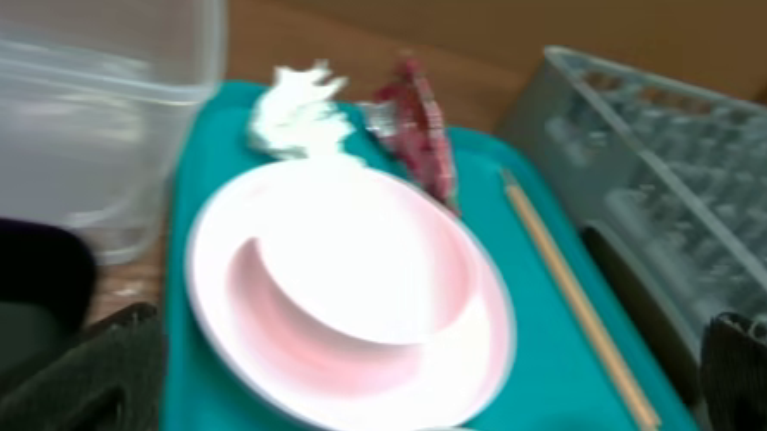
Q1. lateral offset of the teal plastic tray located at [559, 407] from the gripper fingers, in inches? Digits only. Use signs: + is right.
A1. 2.8

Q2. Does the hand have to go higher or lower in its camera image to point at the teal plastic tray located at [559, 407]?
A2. down

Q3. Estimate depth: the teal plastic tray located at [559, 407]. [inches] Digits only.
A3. 12.8

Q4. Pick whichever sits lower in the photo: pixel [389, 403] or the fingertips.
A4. pixel [389, 403]

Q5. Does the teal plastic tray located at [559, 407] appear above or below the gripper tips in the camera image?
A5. below

